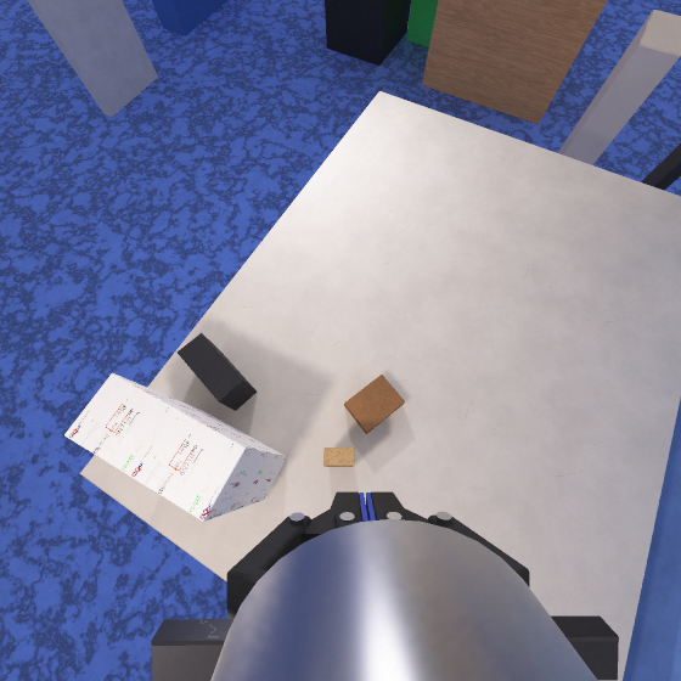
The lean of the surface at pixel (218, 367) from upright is 90°.
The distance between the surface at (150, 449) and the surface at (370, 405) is 30.8 cm.
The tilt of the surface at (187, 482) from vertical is 90°.
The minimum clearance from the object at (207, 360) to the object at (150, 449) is 2.4 cm.
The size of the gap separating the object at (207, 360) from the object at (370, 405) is 14.8 cm.
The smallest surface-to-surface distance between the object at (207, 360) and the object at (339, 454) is 15.5 cm.
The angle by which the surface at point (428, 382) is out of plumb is 90°.
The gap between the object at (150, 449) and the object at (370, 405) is 11.9 cm.
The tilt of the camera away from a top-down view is 21°.
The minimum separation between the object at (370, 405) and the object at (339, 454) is 3.5 cm.
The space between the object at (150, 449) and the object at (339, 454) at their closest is 6.5 cm.
